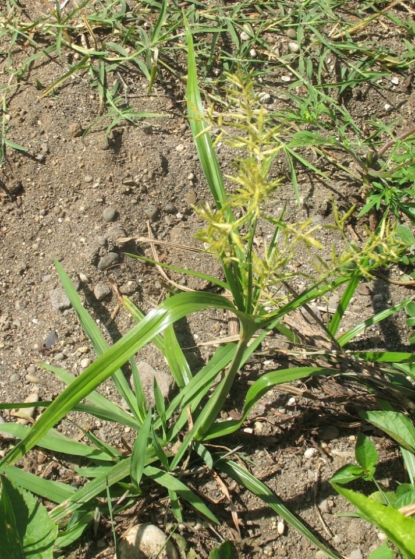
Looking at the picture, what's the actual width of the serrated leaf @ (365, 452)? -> 0.6 inches
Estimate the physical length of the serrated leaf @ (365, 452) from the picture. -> 1.2 inches
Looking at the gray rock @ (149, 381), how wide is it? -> 0.9 inches
